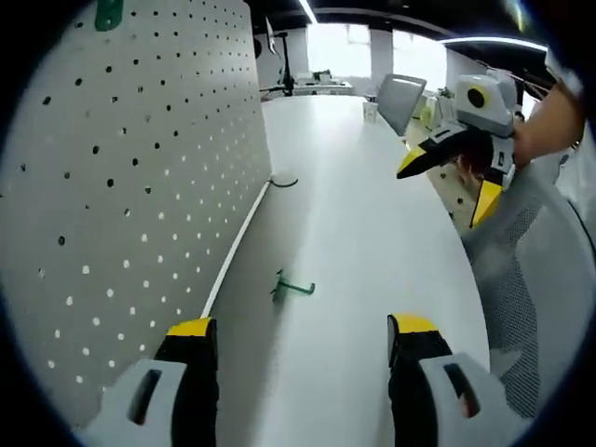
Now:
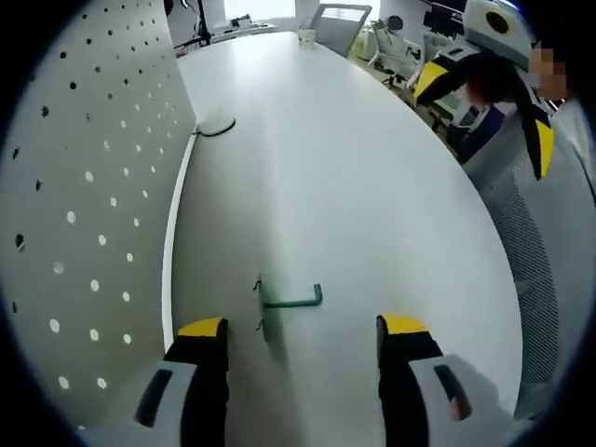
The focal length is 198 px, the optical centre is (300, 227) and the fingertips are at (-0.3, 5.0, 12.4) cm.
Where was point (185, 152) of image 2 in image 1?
[259, 195]
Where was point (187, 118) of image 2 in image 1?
[263, 164]
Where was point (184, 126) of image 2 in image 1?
[260, 169]
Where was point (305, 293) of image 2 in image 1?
[305, 285]
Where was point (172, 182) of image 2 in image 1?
[242, 217]
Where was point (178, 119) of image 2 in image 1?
[255, 160]
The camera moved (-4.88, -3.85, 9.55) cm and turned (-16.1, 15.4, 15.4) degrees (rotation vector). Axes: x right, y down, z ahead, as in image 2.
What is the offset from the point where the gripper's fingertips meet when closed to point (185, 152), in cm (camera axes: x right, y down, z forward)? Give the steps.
Match in image 1: (259, 195)
Lens distortion: too large to triangulate
Estimated depth ≈ 19.3 cm
Right of the camera ≈ -13.6 cm
Down from the camera ≈ -8.9 cm
Offset = (right, down, depth) - fingertips = (-13.6, -8.9, 19.3) - (-0.3, 5.0, 12.4) = (-13.3, -13.9, 6.9) cm
Between the fingers? no
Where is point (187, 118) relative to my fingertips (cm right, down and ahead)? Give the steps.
Match in image 1: (263, 164)
Lens distortion: too large to triangulate
Estimated depth ≈ 19.3 cm
Right of the camera ≈ -14.4 cm
Down from the camera ≈ -13.9 cm
Offset = (right, down, depth) - fingertips = (-14.4, -13.9, 19.3) - (-0.3, 5.0, 12.4) = (-14.1, -18.9, 6.9) cm
Between the fingers? no
